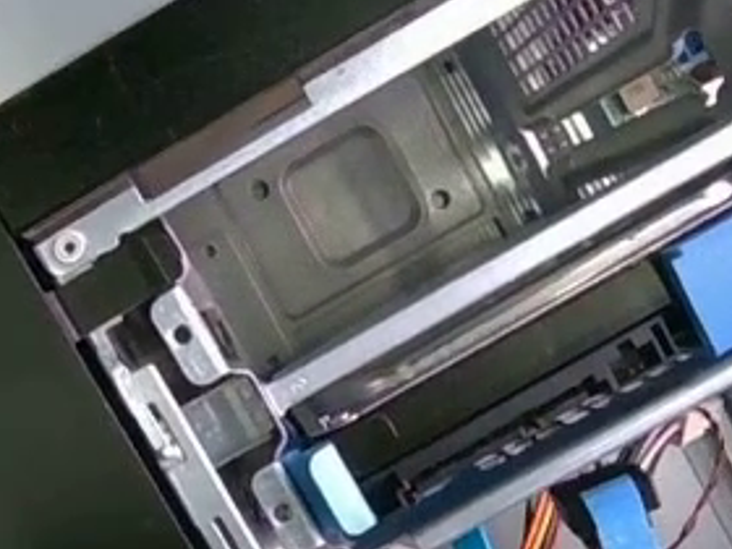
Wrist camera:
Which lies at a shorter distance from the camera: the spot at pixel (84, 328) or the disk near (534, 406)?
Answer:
the spot at pixel (84, 328)
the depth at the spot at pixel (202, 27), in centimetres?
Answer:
16.9 centimetres
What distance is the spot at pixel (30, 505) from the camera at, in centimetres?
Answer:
16.4 centimetres
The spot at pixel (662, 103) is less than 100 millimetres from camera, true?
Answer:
no
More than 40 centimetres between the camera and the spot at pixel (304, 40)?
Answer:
no
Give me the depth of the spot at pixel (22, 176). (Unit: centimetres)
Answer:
16.5 centimetres
